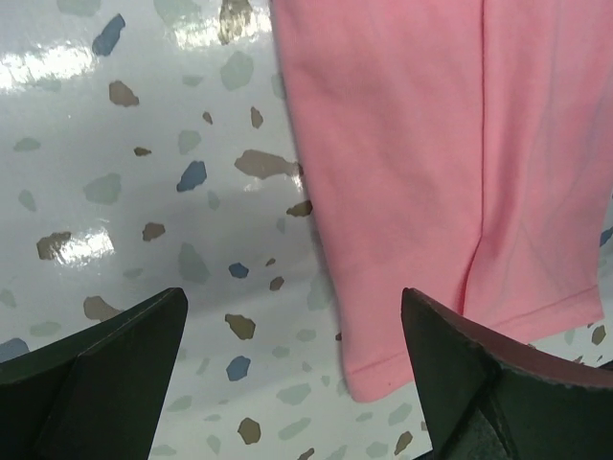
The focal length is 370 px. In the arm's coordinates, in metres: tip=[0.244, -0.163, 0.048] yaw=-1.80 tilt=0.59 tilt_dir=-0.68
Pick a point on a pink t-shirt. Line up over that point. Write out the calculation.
Pink t-shirt: pixel (452, 120)
Going straight down, the gripper lands at: (273, 259)
Gap right in the image ≈ 0.093 m
Gap up in the image ≈ 0.066 m
Image right, in the arm's axes = (cos(yaw), sin(yaw)) = (cos(-1.80), sin(-1.80)) = (-0.227, -0.974)
Image up, in the arm's axes = (-sin(yaw), cos(yaw)) = (0.974, -0.227)
Move = gap right × image right + gap up × image up = 0.093 × (-0.227, -0.974) + 0.066 × (0.974, -0.227) = (0.043, -0.106) m
Goal = tip + move = (0.244, -0.163) + (0.043, -0.106) = (0.287, -0.269) m
Length of the move = √(0.043² + (-0.106)²) = 0.114 m
Lined up before moving (within 0.02 m)? 0.114 ≥ 0.02, so no
